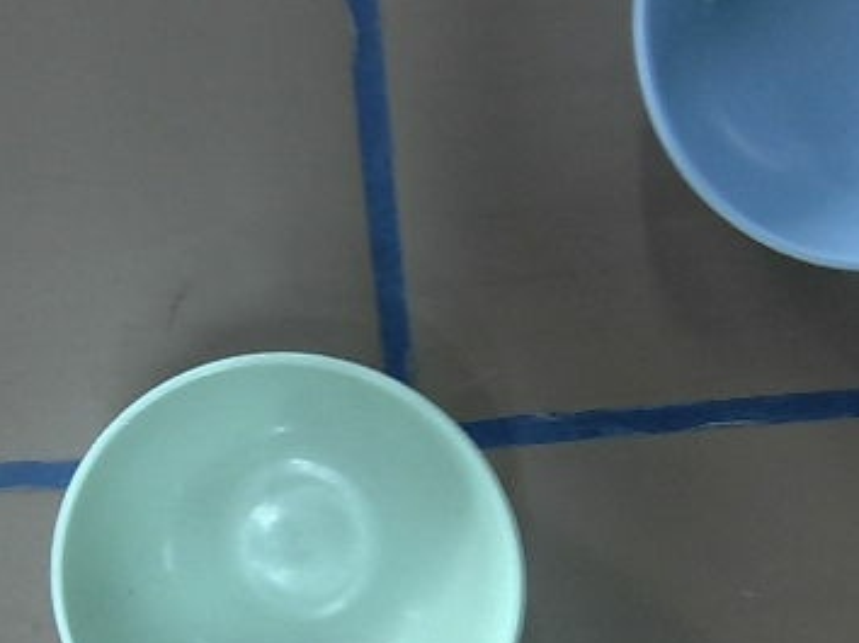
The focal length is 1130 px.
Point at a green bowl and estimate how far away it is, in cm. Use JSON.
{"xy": [292, 578], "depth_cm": 37.1}
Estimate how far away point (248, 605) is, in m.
0.37
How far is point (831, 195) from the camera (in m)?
0.34
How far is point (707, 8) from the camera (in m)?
0.33
